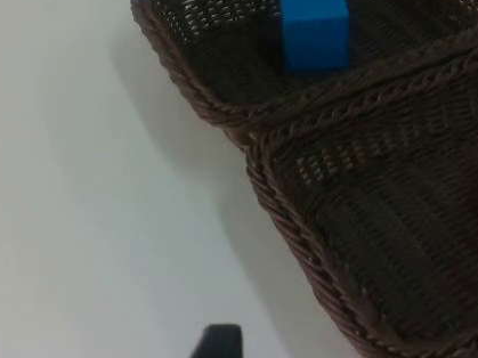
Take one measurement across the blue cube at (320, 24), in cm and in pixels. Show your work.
True size ≈ 5.0 cm
Edges: (282, 27), (348, 23)
Apparent size = √((348 − 282)² + (27 − 23)²) = 66 px
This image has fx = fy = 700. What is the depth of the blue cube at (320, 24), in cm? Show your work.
Distance from the camera = focal length × true size ÷ apparent size = 700 × 5.0 ÷ 66 = 53.0 cm
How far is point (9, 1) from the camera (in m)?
0.676
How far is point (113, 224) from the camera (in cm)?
49.4
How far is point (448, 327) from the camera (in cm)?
41.9
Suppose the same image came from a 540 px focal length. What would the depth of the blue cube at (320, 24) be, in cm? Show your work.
Distance from the camera = focal length × true size ÷ apparent size = 540 × 5.0 ÷ 66 = 40.9 cm
